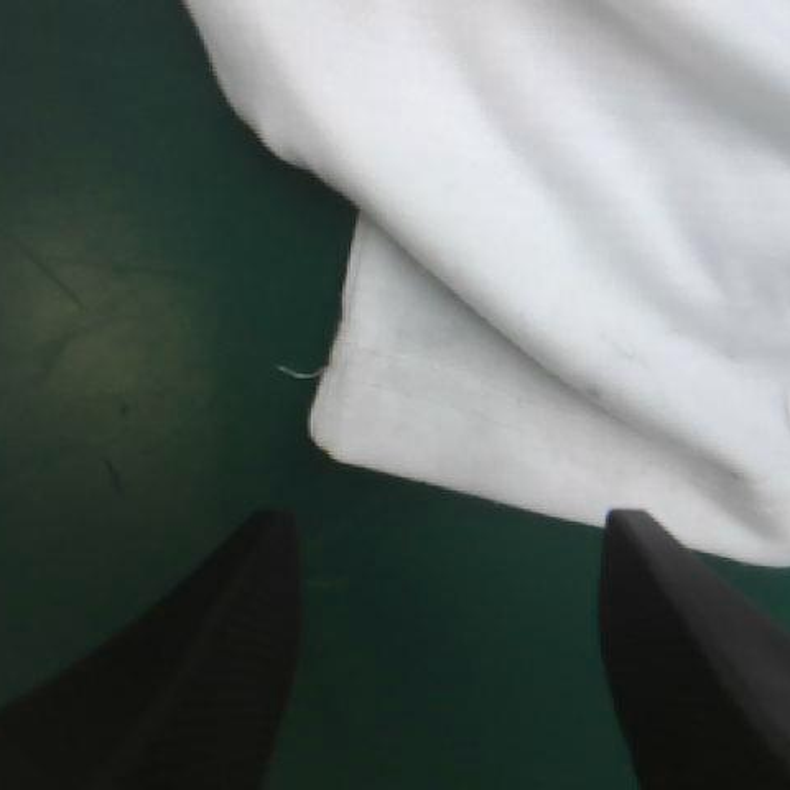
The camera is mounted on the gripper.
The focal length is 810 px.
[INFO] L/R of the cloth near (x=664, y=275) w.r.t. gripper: Right
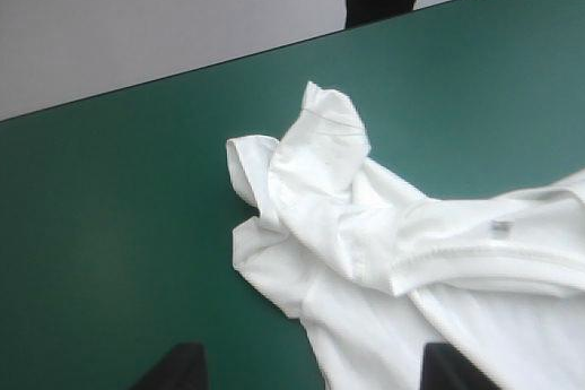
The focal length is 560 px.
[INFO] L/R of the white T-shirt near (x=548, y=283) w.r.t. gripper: Right
